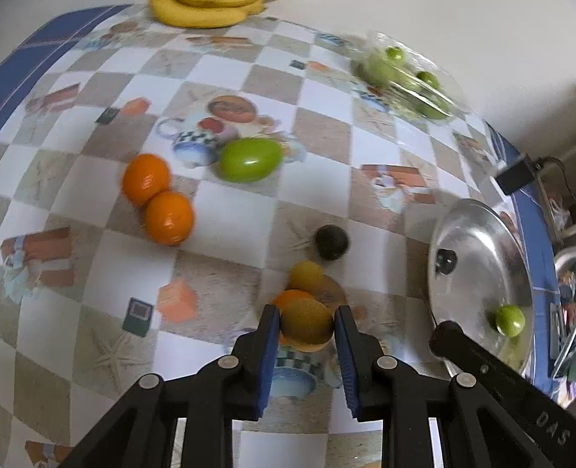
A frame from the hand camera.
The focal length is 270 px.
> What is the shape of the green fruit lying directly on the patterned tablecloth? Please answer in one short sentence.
The green fruit is oval in shape.
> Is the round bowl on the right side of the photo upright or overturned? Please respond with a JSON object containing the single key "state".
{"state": "upright"}
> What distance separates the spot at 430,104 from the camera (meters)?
0.316 m.
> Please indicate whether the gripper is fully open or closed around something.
Closed around a round fruit
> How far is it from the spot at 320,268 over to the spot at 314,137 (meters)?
0.140 m.
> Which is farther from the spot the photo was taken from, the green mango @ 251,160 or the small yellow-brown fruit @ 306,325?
The green mango.
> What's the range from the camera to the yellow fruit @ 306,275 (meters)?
0.180 m.
